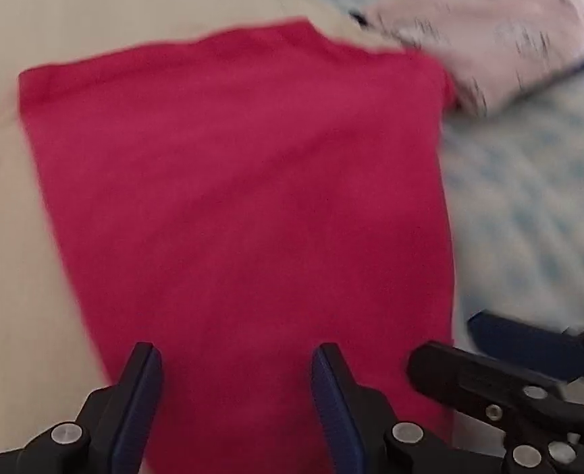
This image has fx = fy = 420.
(1) delta depth the blue checked bedspread seen at (574, 205) vs the red garment seen at (244, 205) (inches)? Tell me briefly.
Solution: by 2.2 in
(2) How far does the folded pink garment seen at (493, 23) lie from the point of view of this shot (inches)? Tell me briefly.
Solution: Maybe 9.7 in.
(3) How far off is the point at (321, 332) from whoever took this picture (inches)? Answer in a sentence.
Solution: It's 5.3 in away.
(4) Tell me which of the point at (1, 394) and the point at (411, 40) is more distant from the lens. Answer in a sentence.
Solution: I think the point at (411, 40).
(5) Please estimate how far the red garment seen at (244, 205) lies from the folded pink garment seen at (493, 23). Answer in inches. Answer in a sentence.
Solution: It's about 9.3 in.
(6) Find how much deeper the point at (62, 61) is than the point at (437, 322) in this image. Answer in inches. Tell me briefly.
Solution: 2.0 in farther.
(7) camera to the point at (178, 468) distance pls
Answer in inches. Answer in a sentence.
Solution: It's 4.1 in away.
